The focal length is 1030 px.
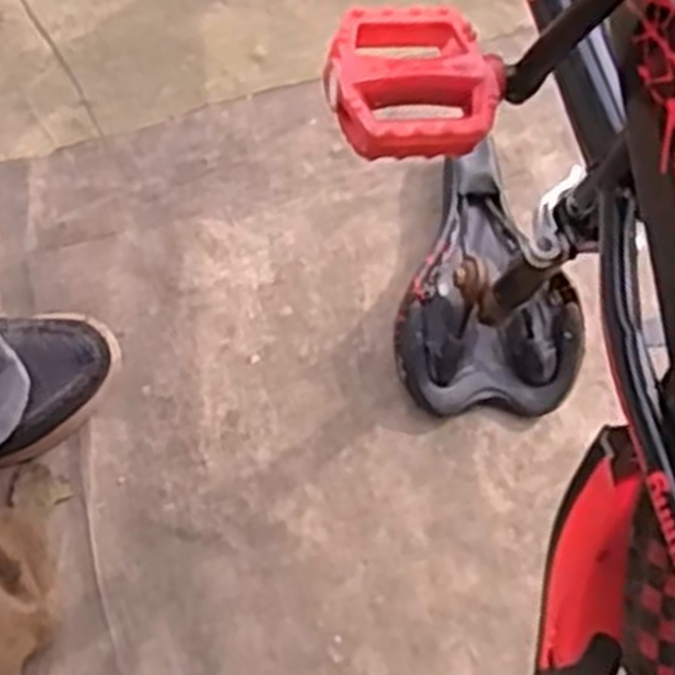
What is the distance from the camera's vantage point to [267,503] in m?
0.770

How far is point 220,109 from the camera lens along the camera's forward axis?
846 mm

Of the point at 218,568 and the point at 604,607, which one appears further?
the point at 218,568

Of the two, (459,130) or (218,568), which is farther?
(218,568)

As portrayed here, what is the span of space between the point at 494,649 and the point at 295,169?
38.6 centimetres

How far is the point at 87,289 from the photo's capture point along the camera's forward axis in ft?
2.609

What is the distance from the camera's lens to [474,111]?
0.458 meters

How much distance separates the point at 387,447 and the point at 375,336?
84 millimetres

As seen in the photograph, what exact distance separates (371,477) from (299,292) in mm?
150

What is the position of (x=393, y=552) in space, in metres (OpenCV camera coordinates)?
(0.038, 0.152, 0.774)

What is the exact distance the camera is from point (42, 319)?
29.82 inches

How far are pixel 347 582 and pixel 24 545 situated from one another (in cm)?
22.8

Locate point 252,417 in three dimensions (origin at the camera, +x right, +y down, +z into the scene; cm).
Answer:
(-6.5, 5.9, 78.5)

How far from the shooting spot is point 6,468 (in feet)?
2.490

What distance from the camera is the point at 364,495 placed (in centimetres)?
78.2

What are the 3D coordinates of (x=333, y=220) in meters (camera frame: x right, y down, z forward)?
(-0.004, -0.096, 0.831)

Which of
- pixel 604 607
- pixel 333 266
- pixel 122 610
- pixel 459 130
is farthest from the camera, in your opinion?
pixel 333 266

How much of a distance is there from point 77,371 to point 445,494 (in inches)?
11.17

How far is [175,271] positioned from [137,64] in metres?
0.191

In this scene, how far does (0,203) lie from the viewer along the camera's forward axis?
807 millimetres

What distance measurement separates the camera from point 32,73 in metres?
0.840

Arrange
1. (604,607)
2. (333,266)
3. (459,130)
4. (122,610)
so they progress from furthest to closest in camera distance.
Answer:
(333,266), (122,610), (604,607), (459,130)
